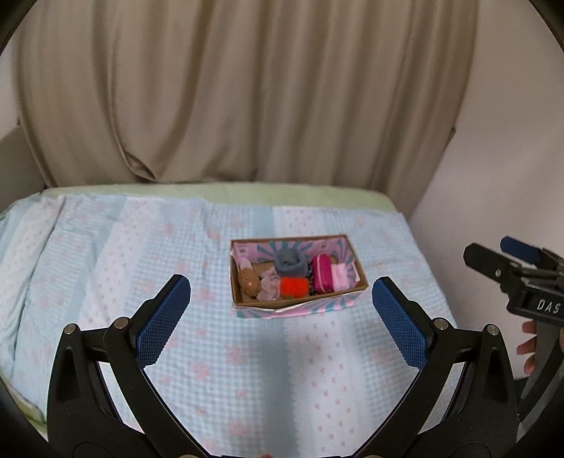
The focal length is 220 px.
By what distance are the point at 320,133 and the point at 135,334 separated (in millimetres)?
779

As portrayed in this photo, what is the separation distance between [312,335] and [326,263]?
0.665ft

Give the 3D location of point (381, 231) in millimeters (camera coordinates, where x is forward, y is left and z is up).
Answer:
(814, -397, -52)

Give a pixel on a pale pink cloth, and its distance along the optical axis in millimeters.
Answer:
(340, 277), 565 millimeters

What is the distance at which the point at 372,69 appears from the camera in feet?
1.882

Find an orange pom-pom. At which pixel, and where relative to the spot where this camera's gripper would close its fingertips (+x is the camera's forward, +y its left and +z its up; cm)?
(294,286), offset (39.4, -3.0, -13.4)

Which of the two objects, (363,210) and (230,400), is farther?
(363,210)

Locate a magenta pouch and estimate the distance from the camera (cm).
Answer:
(323,278), 54.1 cm

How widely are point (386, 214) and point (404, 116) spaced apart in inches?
17.26

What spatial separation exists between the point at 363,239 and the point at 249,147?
1.771ft

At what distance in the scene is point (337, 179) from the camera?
0.904 m

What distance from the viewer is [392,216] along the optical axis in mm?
892

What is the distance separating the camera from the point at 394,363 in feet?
1.484

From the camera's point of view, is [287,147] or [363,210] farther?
[363,210]

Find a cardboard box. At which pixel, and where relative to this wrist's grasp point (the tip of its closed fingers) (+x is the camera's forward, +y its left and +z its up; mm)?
(293,308), offset (357, -25, -180)

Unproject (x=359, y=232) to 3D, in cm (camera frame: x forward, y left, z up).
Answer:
(79.9, -29.4, -5.4)

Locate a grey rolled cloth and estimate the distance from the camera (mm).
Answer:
(289, 262), 558 mm

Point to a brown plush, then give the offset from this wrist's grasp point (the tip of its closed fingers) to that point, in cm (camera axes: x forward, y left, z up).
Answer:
[249, 281], offset (39.6, 8.4, -12.2)

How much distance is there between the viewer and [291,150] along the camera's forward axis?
766 millimetres

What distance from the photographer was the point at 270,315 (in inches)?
20.13

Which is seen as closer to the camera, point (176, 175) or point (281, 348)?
point (281, 348)

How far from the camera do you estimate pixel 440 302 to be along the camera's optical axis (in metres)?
0.590

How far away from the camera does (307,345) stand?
495 mm
